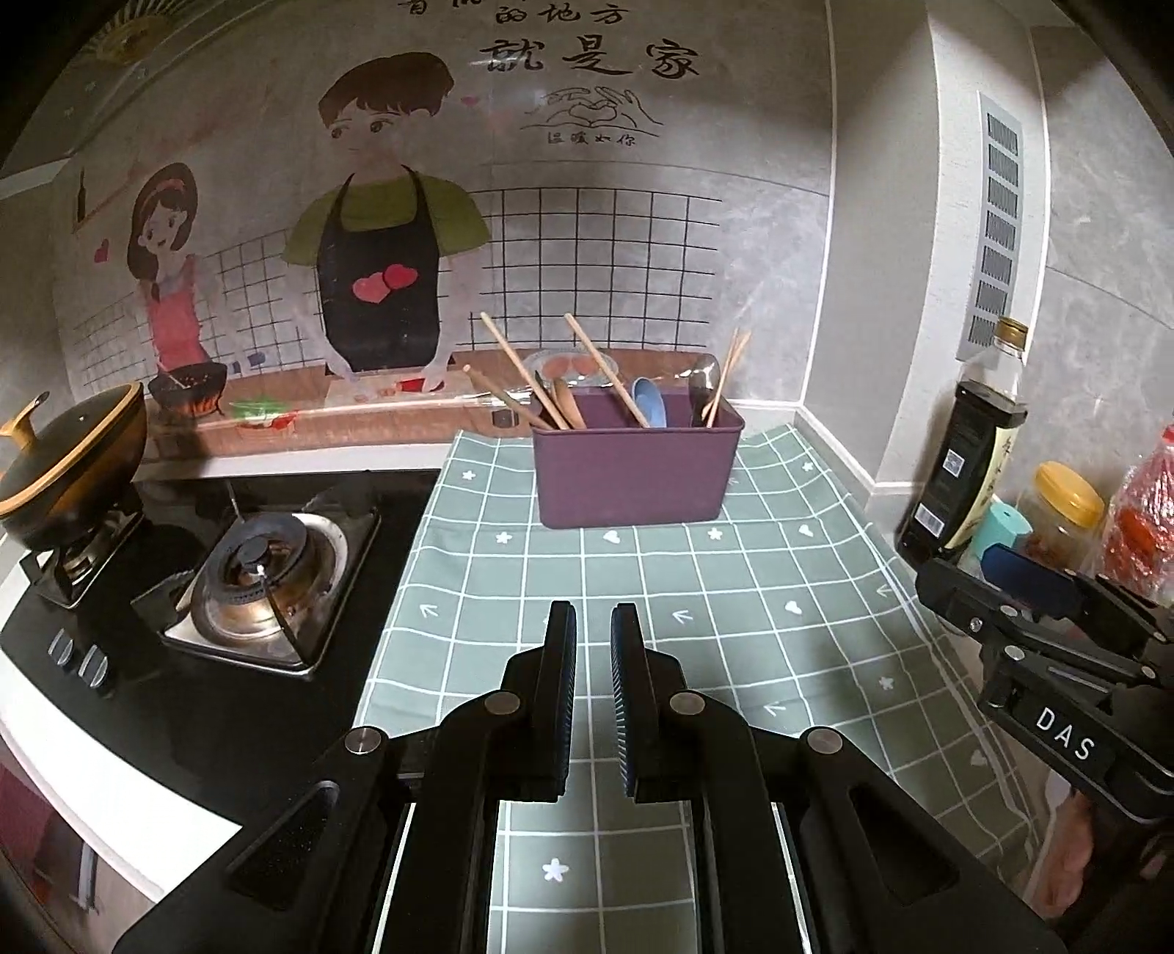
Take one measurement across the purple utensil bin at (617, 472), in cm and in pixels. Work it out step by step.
True span ≈ 18.2 cm
Edge pixels: (534, 459), (735, 451)
Span in the image = √((735 − 534)² + (459 − 451)²) = 201 px
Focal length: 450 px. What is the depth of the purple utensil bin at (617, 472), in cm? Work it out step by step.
Distance = focal length × true span ÷ span in the image = 450 × 18.2 ÷ 201 = 40.7 cm
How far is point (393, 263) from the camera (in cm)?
44.3
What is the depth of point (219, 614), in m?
0.297
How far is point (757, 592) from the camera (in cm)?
36.2
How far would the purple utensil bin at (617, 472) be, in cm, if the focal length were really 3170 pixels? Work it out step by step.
Distance = focal length × true span ÷ span in the image = 3170 × 18.2 ÷ 201 = 287.0 cm
